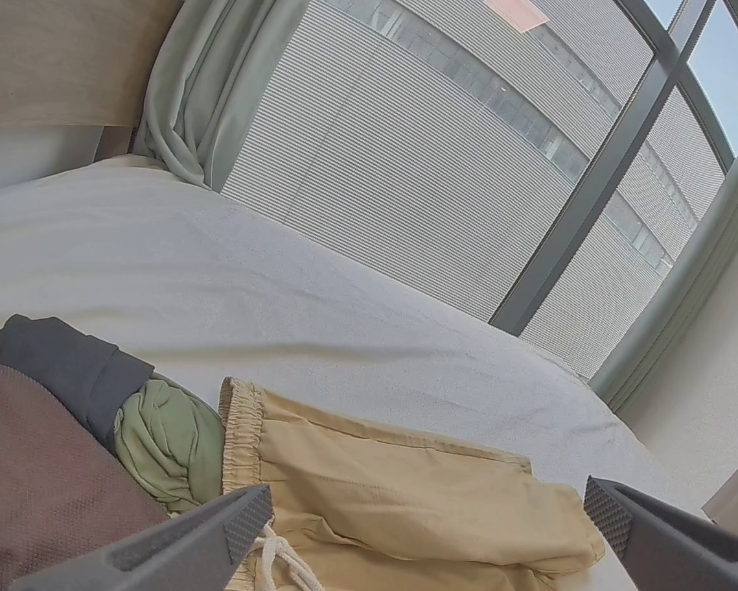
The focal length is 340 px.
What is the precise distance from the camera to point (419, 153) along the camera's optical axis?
3.871 ft

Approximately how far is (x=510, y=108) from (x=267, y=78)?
2.894 ft

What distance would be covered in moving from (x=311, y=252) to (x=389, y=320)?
0.342 m

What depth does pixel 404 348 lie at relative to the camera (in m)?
0.691

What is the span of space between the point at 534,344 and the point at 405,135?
1.099m

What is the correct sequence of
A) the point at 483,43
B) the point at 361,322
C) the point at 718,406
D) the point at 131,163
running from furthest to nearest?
1. the point at 718,406
2. the point at 483,43
3. the point at 131,163
4. the point at 361,322

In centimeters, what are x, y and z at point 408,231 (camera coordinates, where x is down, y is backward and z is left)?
(-25.1, -129.6, -15.0)

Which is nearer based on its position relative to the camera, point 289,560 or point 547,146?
point 289,560

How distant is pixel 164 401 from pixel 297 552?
0.527 ft

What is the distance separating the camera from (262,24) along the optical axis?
794 millimetres

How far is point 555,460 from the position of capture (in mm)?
547

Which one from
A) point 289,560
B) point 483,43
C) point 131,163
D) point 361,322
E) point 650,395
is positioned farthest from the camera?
point 650,395

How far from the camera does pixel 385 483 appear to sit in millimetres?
246

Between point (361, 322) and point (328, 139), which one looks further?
point (328, 139)

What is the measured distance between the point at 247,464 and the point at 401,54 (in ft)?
4.102

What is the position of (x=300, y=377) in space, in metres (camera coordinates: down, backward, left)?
(0.107, -0.441, 0.092)

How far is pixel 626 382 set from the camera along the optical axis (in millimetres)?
1535

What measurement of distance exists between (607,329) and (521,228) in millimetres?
796

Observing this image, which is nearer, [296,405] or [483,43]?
[296,405]

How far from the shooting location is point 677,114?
44.43 inches

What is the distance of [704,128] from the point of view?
1159 millimetres

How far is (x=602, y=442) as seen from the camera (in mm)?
754

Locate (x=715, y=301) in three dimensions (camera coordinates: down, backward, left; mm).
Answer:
(-3, -1358, -2044)
